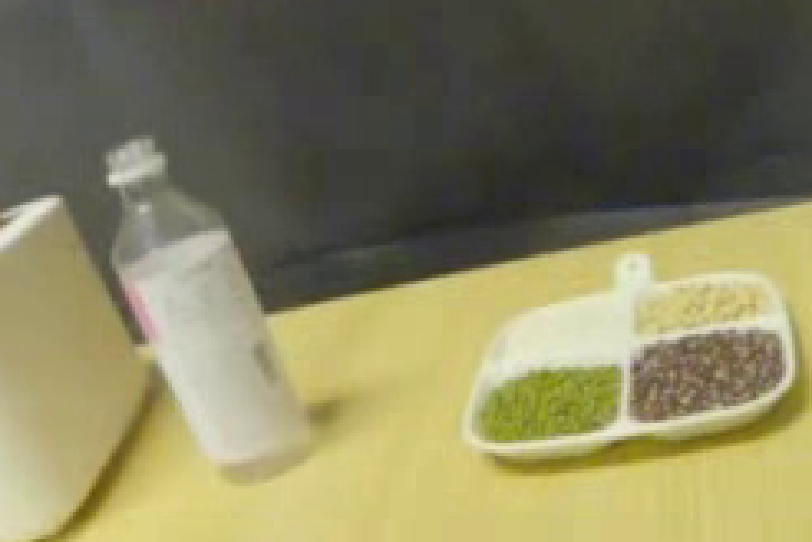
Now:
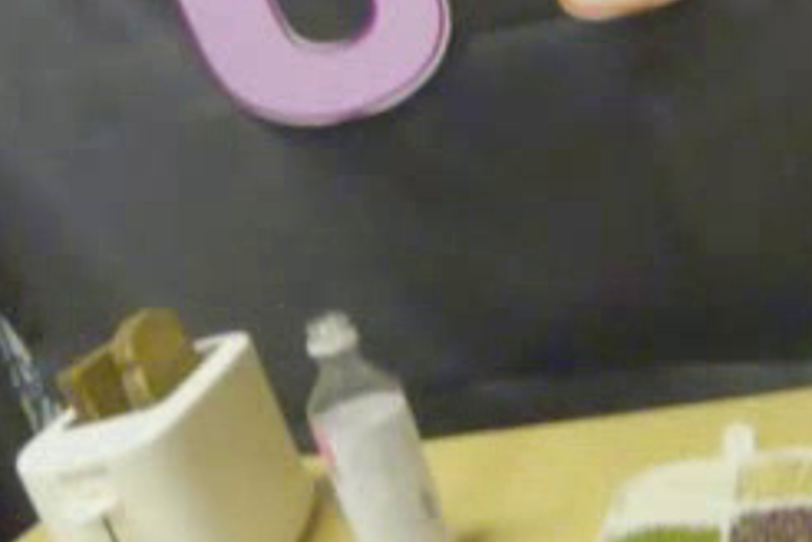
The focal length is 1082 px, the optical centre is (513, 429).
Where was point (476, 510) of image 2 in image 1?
[331, 376]
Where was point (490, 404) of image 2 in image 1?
[348, 271]
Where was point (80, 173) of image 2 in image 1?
out of view
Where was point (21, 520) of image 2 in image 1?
out of view
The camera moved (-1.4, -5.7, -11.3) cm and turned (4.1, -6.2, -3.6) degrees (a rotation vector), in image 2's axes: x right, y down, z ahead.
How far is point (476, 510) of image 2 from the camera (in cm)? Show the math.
Same point in image 1: (331, 376)
Lens distortion: too large to triangulate
Depth by eye: about 73.3 cm
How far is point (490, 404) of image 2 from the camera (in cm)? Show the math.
Same point in image 1: (348, 271)
Lens distortion: too large to triangulate
Depth by eye: about 100.4 cm
